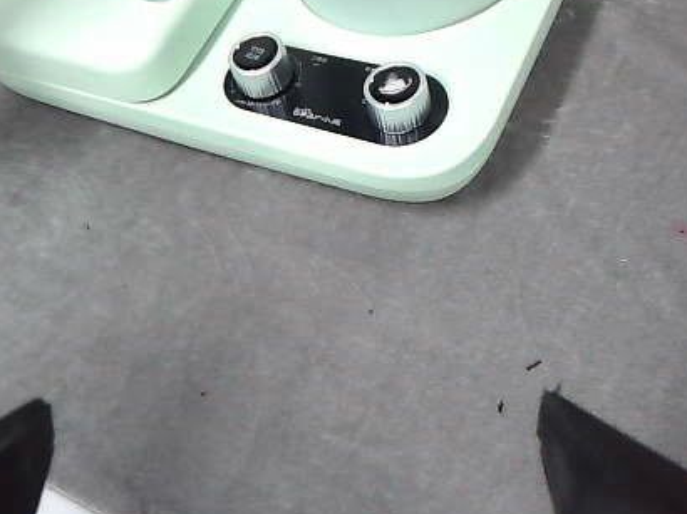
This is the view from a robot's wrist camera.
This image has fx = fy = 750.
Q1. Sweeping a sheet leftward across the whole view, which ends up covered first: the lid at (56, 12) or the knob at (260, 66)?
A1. the knob

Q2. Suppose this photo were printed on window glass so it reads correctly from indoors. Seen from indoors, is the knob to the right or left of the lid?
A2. right

